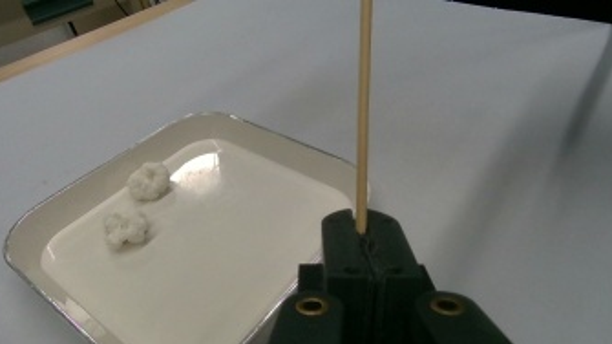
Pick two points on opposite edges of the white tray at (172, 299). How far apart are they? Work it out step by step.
Physical size ≈ 15.2 cm
Edges: (84, 335), (272, 133)
Size in pixels = sqrt((272 - 84)^2 + (335 - 133)^2) = 276 px
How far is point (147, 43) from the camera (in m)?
0.408
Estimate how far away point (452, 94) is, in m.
0.308
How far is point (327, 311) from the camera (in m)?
0.070
